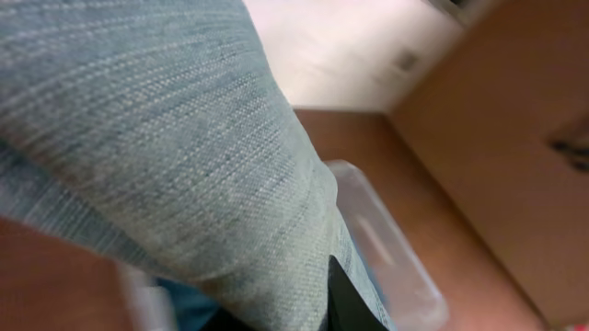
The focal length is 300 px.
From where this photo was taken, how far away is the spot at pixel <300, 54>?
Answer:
68.3 centimeters.
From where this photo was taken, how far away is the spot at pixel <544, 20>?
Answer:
75.7 centimeters.
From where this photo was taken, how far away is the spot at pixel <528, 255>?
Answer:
84.6 centimeters.
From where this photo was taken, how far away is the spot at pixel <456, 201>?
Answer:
97.9 centimeters.
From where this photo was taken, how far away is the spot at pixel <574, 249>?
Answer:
77.2 centimeters.
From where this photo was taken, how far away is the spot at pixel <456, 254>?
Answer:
79.3 centimeters.
